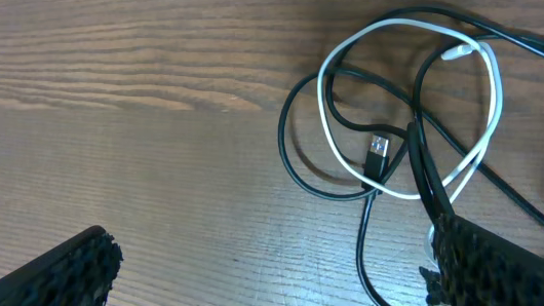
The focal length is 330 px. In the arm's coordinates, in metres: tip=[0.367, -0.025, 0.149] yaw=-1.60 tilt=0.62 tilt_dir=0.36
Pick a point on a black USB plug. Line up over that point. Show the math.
Black USB plug: pixel (378, 148)
Going straight down, the gripper lands at: (323, 191)
Offset right in the picture ≈ 0.039 m
Offset up in the picture ≈ 0.031 m
Picture right, in the arm's axes = (cos(yaw), sin(yaw)) = (cos(-1.60), sin(-1.60)) = (-0.029, -1.000)
Picture up, in the arm's axes = (-sin(yaw), cos(yaw)) = (1.000, -0.029)
Move = offset right · picture right + offset up · picture up = 0.039 · (-0.029, -1.000) + 0.031 · (1.000, -0.029) = (0.030, -0.040) m
Goal = tip + move = (0.367, -0.025) + (0.030, -0.040) = (0.397, -0.065) m
Distance to move = √(0.030² + (-0.040)²) = 0.050 m
Already lined up (within 0.02 m)? 0.050 ≥ 0.02, so no
